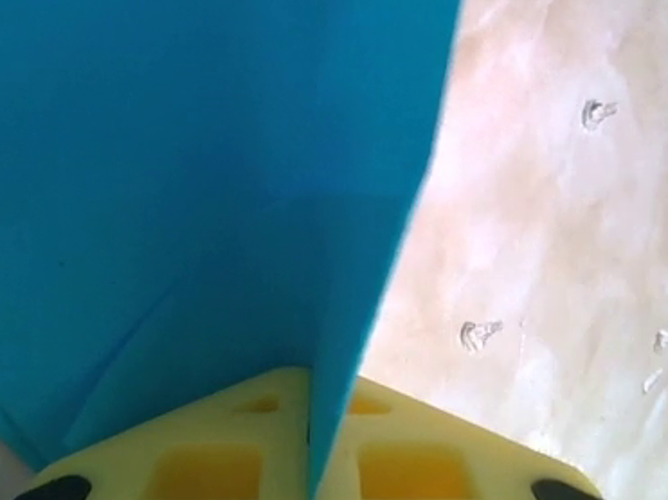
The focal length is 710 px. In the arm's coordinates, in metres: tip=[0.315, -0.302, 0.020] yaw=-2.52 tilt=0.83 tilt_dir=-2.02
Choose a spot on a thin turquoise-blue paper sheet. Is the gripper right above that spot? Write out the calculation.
Thin turquoise-blue paper sheet: at (103, 33)
Where the gripper would land: (291, 395)
Offset right in the picture: about -0.026 m
Offset up in the picture: about 0.048 m
Picture right, in the arm's axes = (cos(yaw), sin(yaw)) = (cos(-2.52), sin(-2.52)) = (-0.813, -0.582)
Picture up, in the arm's axes = (-sin(yaw), cos(yaw)) = (0.582, -0.813)
Move = offset right * picture right + offset up * picture up = -0.026 * (-0.813, -0.582) + 0.048 * (0.582, -0.813) = (0.049, -0.024) m
Goal = tip + move = (0.315, -0.302) + (0.049, -0.024) = (0.364, -0.326) m
Length of the move = sqrt(0.049^2 + (-0.024)^2) = 0.055 m
Lined up (within 0.02 m)? 0.055 >= 0.02, so no
